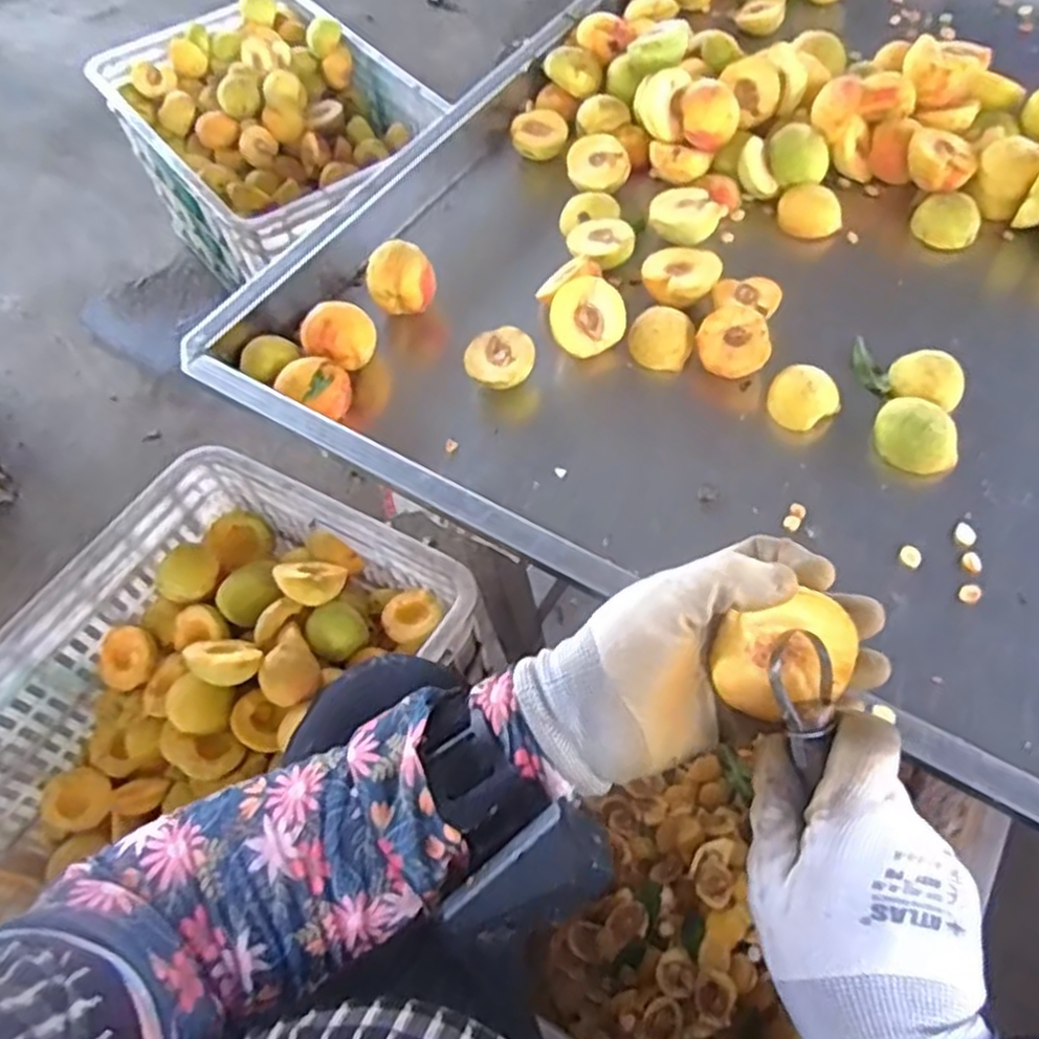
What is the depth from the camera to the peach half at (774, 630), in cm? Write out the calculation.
Opposite edges: (709, 654), (859, 654)
Physical span across the line of sight: about 6.6 cm
Span in the image = 859 - 709 = 150 px
Focal length: about 780 px
Depth = focal length * physical span / span in the image = 780 * 6.6 / 150 = 34.3 cm
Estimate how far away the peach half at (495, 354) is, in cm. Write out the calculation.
Opposite edges: (463, 358), (536, 358)
Physical span across the line of sight: about 6.2 cm
Span in the image = 536 - 463 = 73 px
Depth = focal length * physical span / span in the image = 780 * 6.2 / 73 = 66.2 cm
